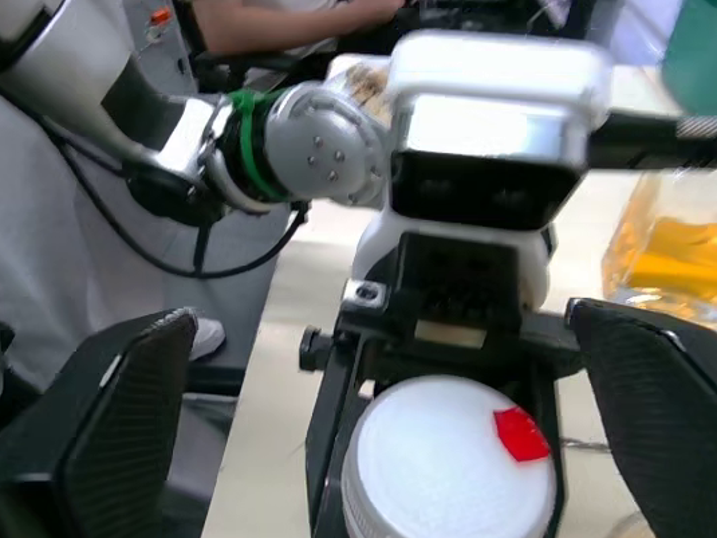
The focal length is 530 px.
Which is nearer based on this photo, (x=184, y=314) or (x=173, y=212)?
(x=184, y=314)

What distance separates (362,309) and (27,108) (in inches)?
9.12

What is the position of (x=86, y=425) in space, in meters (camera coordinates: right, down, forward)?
(-0.031, 0.018, 0.059)

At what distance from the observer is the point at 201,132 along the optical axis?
11.58 inches

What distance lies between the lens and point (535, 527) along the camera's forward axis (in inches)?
3.29

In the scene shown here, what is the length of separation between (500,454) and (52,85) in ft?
0.867

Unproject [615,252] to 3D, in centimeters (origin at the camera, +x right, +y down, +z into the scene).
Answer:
(18.4, -1.1, 38.3)

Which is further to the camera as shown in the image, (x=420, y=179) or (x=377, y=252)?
(x=377, y=252)

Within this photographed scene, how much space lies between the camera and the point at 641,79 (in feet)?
2.163

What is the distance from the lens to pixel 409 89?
4.25 inches

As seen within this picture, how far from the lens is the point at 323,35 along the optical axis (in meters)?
0.937

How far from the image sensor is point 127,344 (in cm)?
7.3

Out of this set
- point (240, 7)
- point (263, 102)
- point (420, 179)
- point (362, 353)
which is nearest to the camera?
point (420, 179)

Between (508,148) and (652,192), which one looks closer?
(508,148)

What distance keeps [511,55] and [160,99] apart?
0.825ft

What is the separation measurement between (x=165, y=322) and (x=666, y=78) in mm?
707

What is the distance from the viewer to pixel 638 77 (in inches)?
26.21

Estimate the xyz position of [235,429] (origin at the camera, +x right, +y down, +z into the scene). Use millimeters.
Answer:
(-71, 93, 299)

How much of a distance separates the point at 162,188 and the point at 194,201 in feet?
0.063

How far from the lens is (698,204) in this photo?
32.9 centimetres

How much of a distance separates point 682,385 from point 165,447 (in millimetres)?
74

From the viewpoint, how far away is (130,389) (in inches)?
2.69

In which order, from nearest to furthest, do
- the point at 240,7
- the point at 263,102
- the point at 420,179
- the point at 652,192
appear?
the point at 420,179, the point at 263,102, the point at 652,192, the point at 240,7
